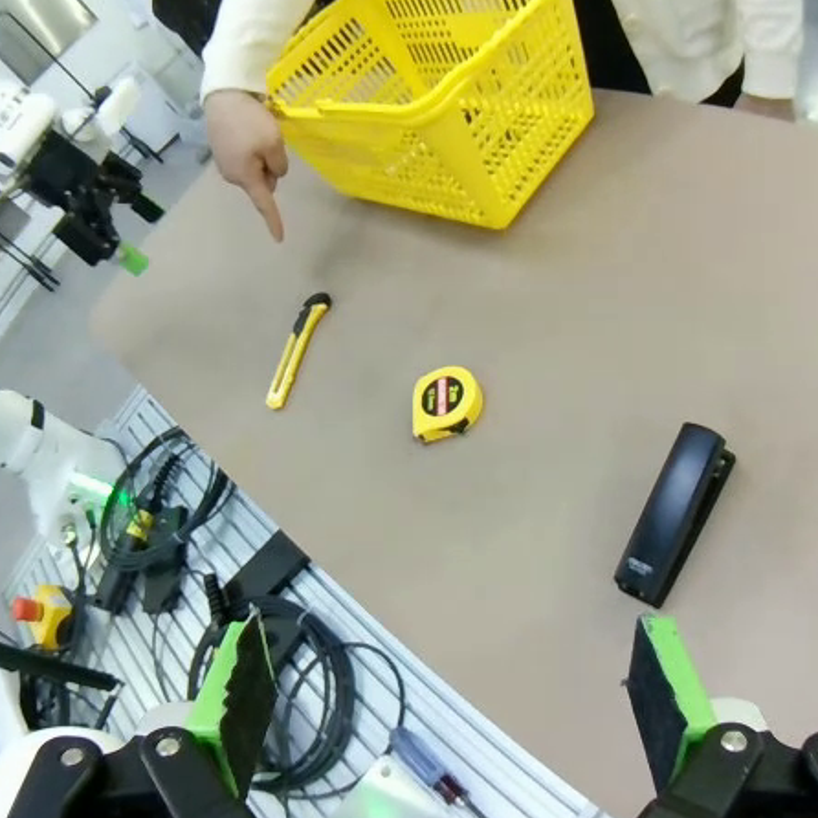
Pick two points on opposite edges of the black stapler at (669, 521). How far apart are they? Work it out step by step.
Real size ≈ 11.4 cm
Edge pixels: (633, 595), (714, 433)
Size in pixels = sqrt((714 - 633)^2 + (595 - 433)^2) = 181 px
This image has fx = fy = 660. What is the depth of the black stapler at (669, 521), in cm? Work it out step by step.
Depth = focal length * real size / size in pixels = 660 * 11.4 / 181 = 41.6 cm
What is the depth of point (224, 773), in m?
0.094
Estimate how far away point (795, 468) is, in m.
0.406
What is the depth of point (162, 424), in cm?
101.0
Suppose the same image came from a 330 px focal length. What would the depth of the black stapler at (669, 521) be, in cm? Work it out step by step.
Depth = focal length * real size / size in pixels = 330 * 11.4 / 181 = 20.8 cm
